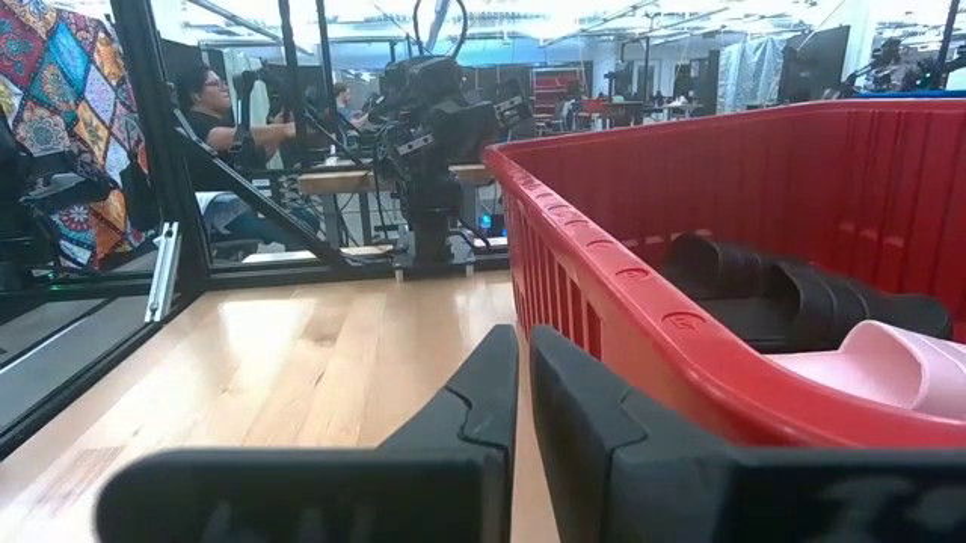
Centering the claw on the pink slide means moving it 11 inches to the right and 5 inches down.
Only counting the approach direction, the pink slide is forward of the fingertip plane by 7 inches.
